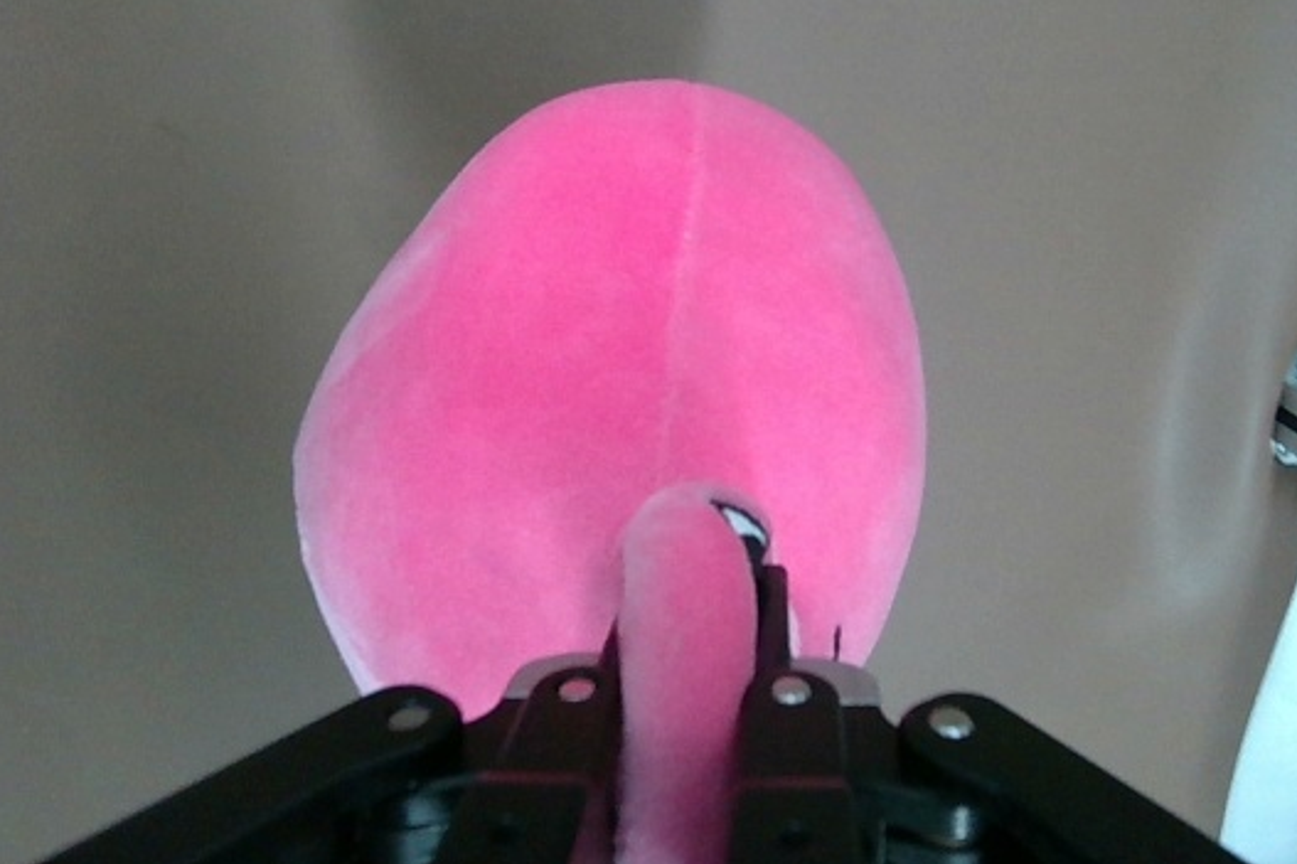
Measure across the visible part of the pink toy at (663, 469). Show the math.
Actual size ~ 12.0 cm
Edge pixels: (380, 276), (882, 619)
Size in pixels = sqrt((882 - 380)**2 + (619 - 276)**2) = 608 px
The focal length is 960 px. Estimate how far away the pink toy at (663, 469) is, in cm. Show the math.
Depth = focal length * actual size / size in pixels = 960 * 12.0 / 608 = 18.9 cm
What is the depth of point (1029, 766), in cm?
10.3
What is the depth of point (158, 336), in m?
0.478
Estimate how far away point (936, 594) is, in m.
0.603
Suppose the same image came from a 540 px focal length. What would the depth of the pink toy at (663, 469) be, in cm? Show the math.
Depth = focal length * actual size / size in pixels = 540 * 12.0 / 608 = 10.7 cm
